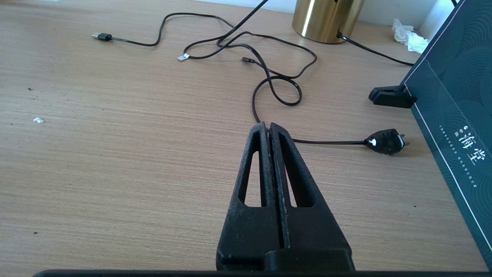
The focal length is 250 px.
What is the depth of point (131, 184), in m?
0.253
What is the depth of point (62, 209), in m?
0.231
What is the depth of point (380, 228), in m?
0.248
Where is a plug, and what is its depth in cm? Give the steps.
Location: (385, 141)
Endpoints: (384, 130), (388, 154)
Size in the image = sqrt((388 - 384)^2 + (154 - 130)^2) = 24 px
True size: about 3.0 cm
Distance from the camera = focal length * true size / size in the image = 250 * 3.0 / 24 = 31.2 cm
